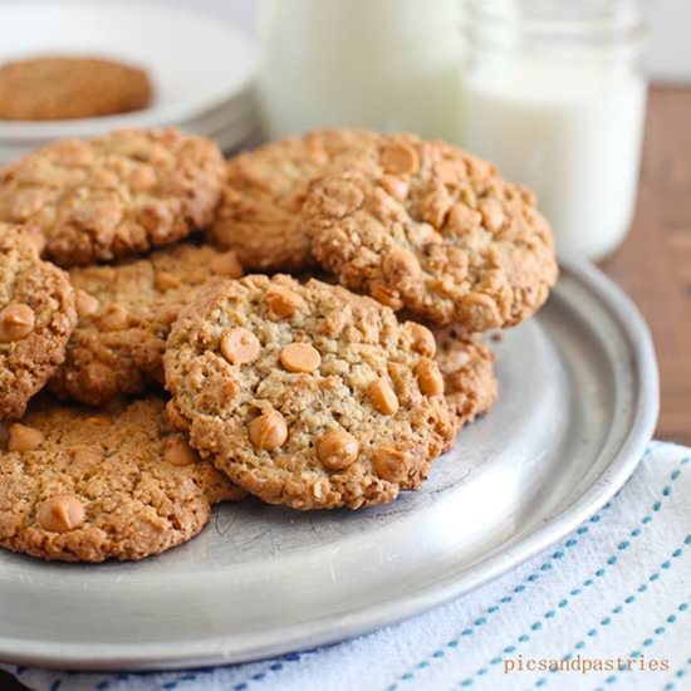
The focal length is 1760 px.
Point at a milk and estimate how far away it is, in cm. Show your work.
Location: (563, 138)
Edge pixels: (498, 58), (628, 224)
Apparent size = sqrt((628 - 498)**2 + (224 - 58)**2) = 211 px
Physical size ~ 7.5 cm
Distance = focal length * physical size / apparent size = 1760 * 7.5 / 211 = 62.6 cm
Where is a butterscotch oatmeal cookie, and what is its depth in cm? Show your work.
Location: (307, 393)
Edge pixels: (168, 338), (445, 446)
Apparent size = sqrt((445 - 168)**2 + (446 - 338)**2) = 297 px
Physical size ~ 7.6 cm
Distance = focal length * physical size / apparent size = 1760 * 7.6 / 297 = 45.0 cm
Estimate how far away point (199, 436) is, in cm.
44.6
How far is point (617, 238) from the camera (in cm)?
64.4
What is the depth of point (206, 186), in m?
0.511
